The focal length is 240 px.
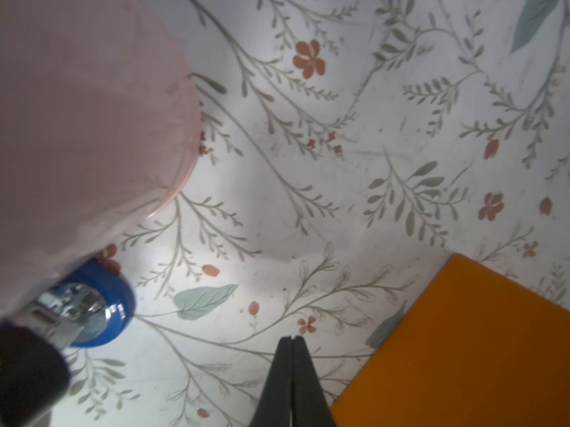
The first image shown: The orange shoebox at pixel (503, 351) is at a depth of 10.0 centimeters.
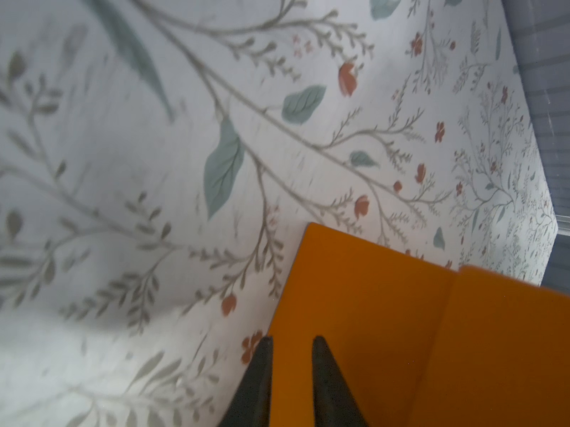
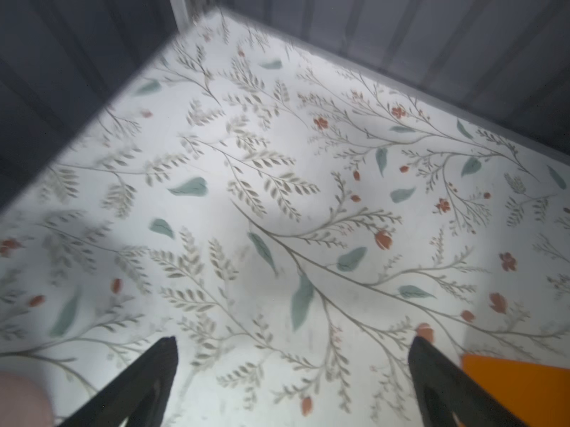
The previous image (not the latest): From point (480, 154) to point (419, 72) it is 14.8 centimeters.
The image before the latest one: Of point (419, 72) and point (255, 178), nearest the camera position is point (255, 178).
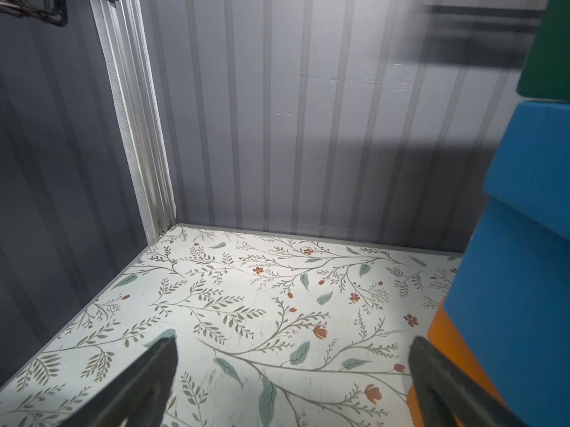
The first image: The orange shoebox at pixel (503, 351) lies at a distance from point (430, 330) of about 3.2 centimeters.
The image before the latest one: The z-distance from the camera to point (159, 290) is 17.8 centimeters.
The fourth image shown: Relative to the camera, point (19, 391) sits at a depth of 21.5 centimeters.
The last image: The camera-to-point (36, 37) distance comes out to 26.4 centimeters.
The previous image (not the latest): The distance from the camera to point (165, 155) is 21.9 centimeters.
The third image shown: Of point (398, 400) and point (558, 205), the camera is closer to point (398, 400).
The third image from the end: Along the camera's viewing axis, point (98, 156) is 8.2 centimeters out.
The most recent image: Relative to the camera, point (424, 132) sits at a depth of 37.6 centimeters.
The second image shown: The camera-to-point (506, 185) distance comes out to 32.4 centimeters.
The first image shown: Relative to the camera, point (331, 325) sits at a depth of 14.1 centimeters.
